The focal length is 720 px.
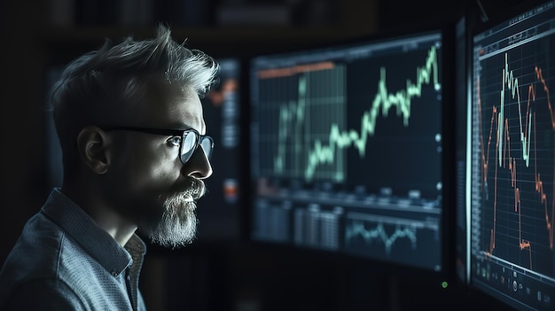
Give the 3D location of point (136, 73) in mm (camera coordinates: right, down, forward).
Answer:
(-196, -115, 1002)

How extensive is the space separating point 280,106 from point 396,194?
0.39 metres

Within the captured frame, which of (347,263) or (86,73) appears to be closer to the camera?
(86,73)

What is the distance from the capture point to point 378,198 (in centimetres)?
139

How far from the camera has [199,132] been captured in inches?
41.9

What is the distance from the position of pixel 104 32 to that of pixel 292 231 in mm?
740

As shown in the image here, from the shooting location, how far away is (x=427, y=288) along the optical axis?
63.5 inches

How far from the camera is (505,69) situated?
3.15 ft

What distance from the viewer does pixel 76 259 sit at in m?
0.92

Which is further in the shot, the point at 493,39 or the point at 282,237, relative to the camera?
the point at 282,237

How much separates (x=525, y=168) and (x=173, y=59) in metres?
0.50

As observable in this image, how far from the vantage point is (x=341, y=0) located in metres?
1.86

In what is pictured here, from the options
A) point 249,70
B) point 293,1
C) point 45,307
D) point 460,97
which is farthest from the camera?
point 293,1

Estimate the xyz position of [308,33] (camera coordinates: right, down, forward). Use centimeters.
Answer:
(8, -32, 186)

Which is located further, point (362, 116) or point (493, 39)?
point (362, 116)

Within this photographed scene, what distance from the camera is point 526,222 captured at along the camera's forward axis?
0.89 m

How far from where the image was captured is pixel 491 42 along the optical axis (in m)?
1.02

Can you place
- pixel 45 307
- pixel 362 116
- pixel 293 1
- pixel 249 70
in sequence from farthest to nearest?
pixel 293 1 > pixel 249 70 > pixel 362 116 > pixel 45 307

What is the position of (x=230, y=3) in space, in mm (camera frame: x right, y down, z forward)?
(-127, -412, 1951)

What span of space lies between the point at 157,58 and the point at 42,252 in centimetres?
31

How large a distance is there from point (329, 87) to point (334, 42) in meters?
0.10

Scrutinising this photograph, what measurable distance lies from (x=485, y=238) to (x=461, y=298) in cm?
46

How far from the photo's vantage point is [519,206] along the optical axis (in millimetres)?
910
